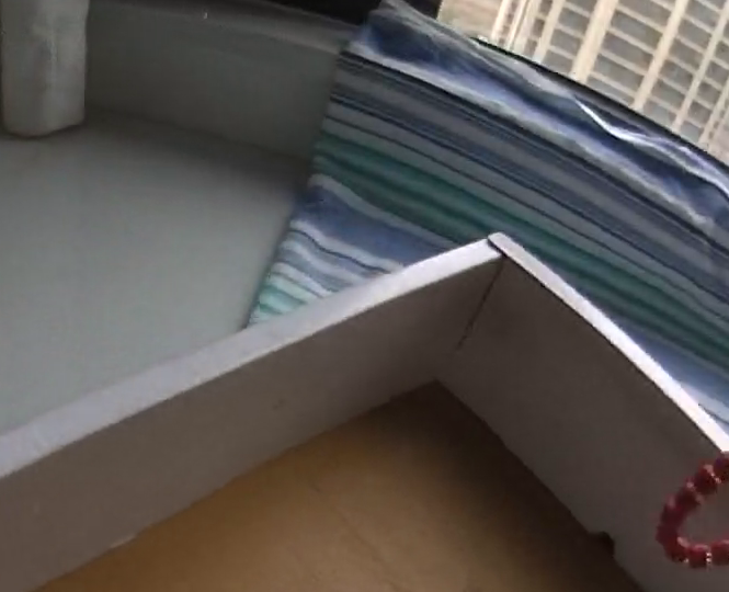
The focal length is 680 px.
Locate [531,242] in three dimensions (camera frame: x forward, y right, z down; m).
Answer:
(0.557, 0.140, -0.048)

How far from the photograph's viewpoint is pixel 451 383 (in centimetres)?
40.4

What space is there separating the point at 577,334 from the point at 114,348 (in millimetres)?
248

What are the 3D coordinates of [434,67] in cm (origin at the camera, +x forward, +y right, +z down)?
(55.6, 6.7, -19.5)

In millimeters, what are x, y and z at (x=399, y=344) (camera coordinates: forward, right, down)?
(332, 17, 23)

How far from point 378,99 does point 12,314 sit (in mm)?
328

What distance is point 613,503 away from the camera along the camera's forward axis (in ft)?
1.141

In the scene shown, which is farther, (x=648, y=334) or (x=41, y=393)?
(x=648, y=334)

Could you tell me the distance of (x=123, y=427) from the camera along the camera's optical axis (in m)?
0.199

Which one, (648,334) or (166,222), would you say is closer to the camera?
(166,222)

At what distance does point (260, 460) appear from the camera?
305 millimetres

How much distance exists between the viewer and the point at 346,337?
0.284 metres

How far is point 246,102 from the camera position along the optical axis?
558 millimetres

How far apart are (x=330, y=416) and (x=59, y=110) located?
0.371 metres

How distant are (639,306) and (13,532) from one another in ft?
1.730

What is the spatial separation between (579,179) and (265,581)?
0.417 meters

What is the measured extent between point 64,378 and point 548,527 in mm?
270

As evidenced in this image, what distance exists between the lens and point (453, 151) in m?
0.543

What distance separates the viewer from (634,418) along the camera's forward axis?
0.332 m

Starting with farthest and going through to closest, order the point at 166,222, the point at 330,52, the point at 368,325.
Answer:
1. the point at 330,52
2. the point at 166,222
3. the point at 368,325

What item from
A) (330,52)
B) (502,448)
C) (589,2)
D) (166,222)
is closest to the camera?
(502,448)

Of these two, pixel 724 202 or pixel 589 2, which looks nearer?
pixel 724 202

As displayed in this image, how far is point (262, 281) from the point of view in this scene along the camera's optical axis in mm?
437
